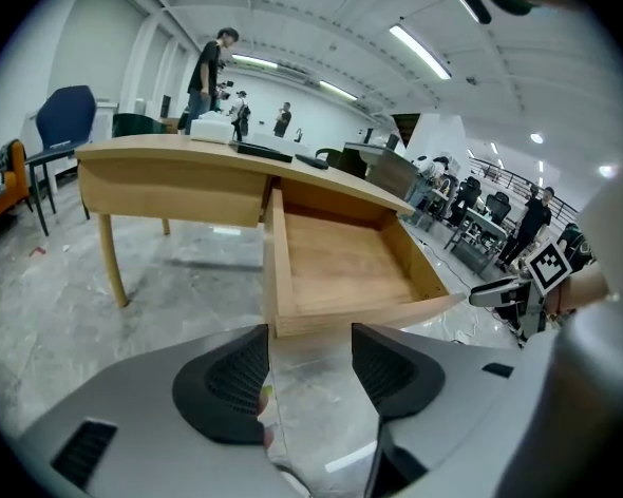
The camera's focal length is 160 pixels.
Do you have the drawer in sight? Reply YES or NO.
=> YES
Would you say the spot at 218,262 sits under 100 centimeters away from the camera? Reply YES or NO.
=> YES
